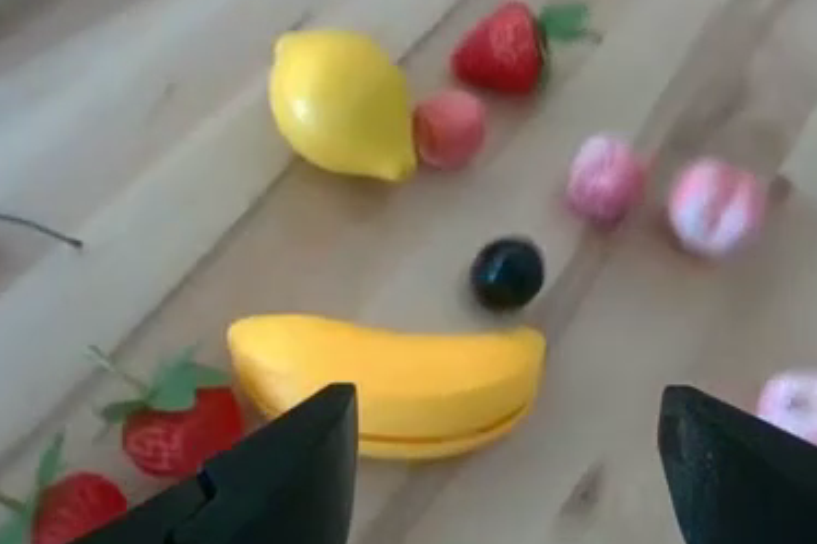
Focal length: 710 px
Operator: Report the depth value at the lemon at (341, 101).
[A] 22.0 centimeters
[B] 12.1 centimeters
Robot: A
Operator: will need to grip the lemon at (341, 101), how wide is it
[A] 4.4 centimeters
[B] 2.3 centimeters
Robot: A
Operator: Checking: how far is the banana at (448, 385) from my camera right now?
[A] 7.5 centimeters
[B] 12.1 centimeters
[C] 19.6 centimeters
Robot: C
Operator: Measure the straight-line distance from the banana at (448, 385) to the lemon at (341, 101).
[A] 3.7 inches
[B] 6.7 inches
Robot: A
